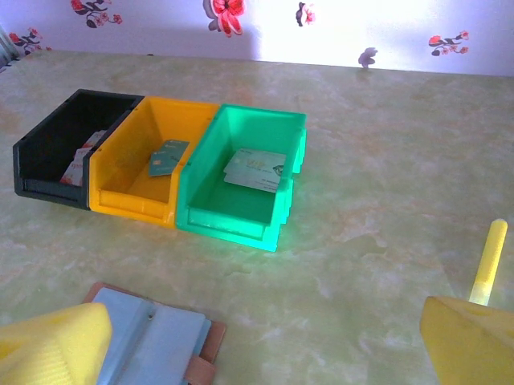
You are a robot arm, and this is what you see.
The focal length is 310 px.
The left/right displacement of the yellow stick at (487, 266) relative to the tool tip is 24.2 cm right.
The yellow stick at (487, 266) lies at roughly 33.0 cm from the camera.
